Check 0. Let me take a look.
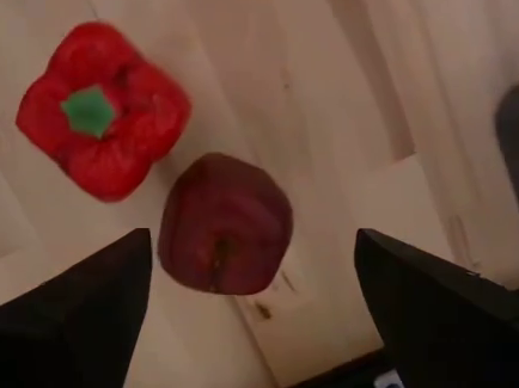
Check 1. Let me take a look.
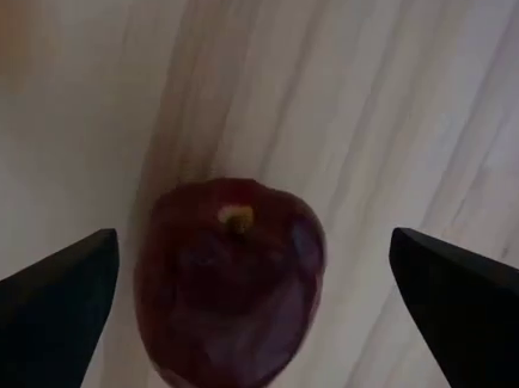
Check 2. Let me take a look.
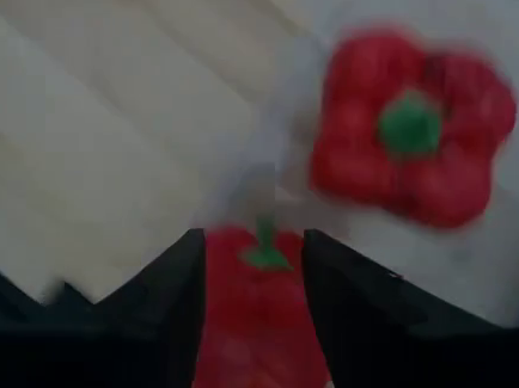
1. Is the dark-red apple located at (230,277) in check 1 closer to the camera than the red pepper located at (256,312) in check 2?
Yep.
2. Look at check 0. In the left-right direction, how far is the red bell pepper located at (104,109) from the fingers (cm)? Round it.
6 cm left.
